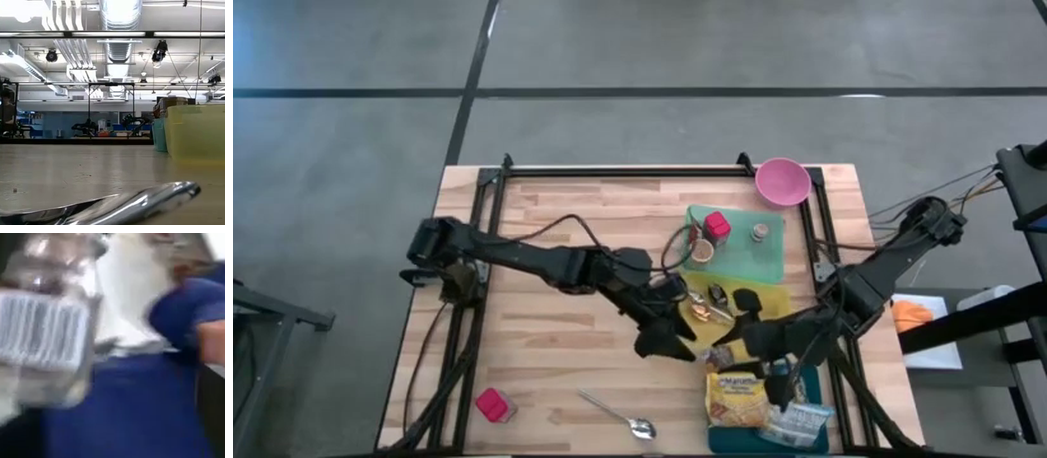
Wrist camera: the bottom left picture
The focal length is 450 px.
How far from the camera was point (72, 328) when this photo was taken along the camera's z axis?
0.393 ft

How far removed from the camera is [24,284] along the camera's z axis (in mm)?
115

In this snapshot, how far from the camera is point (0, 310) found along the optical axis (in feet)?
0.371

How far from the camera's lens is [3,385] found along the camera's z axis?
11.7 centimetres

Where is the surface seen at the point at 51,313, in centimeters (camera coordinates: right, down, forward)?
(-1.6, -0.8, 11.6)

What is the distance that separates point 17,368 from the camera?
11.6 centimetres

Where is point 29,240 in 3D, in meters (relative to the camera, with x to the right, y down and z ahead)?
(-0.022, -0.028, 0.117)

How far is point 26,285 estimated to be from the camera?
0.378 ft

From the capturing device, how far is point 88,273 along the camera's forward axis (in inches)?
4.87

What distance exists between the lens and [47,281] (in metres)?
0.116

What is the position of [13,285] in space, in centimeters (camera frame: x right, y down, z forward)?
(-2.6, -1.6, 11.5)

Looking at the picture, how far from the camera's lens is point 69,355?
12.0 centimetres
